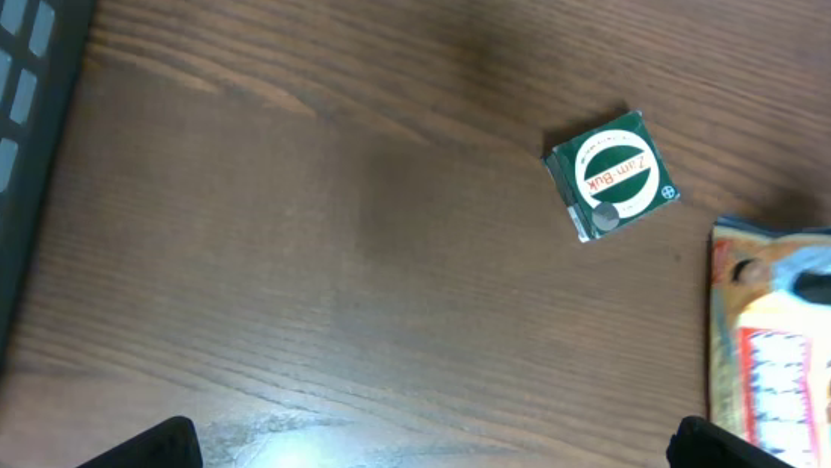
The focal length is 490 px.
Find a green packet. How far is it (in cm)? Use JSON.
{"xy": [606, 167], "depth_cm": 30.6}
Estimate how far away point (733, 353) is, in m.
0.328
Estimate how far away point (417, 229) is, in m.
0.314
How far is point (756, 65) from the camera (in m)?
0.349
